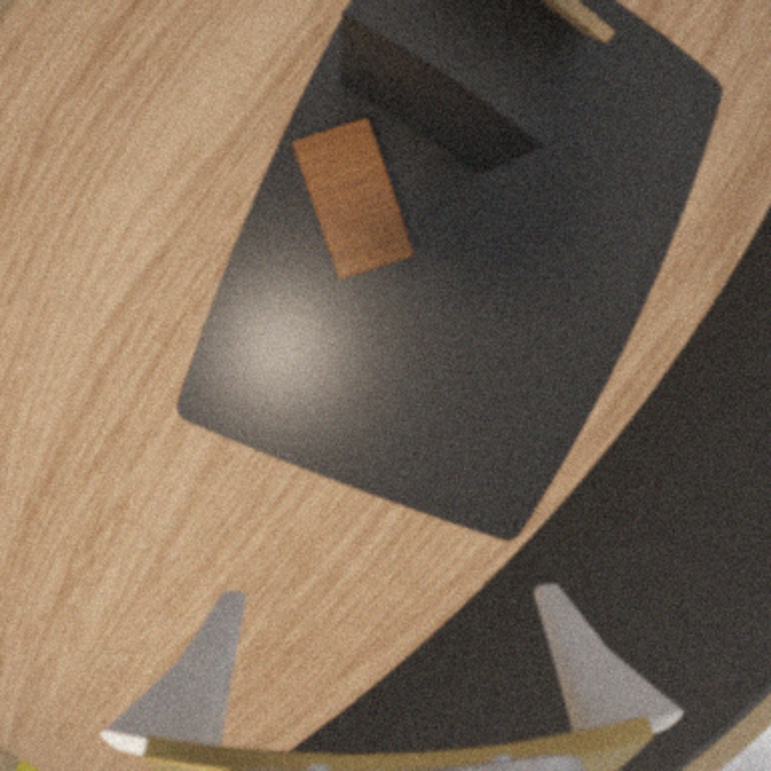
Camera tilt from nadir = 17°
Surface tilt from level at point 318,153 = 0°
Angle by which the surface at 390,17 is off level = 0°
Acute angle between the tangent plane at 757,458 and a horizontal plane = 90°
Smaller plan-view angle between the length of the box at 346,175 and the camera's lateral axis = 73°
